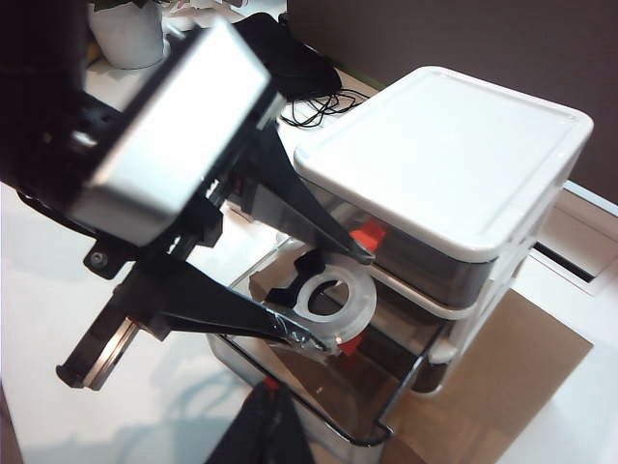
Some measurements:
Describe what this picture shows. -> A black and white gripper is at a roll of clear tape over an open drawer of a small white-topped drawer unit on a white table, with a white pot and a black cable in the background.
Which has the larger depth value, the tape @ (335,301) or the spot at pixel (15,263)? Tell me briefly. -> It would be the spot at pixel (15,263).
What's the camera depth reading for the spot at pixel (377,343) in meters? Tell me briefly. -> Around 0.312 m.
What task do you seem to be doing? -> I seem to be putting a roll of tape into an open drawer or taking it out.
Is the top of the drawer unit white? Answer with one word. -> Yes
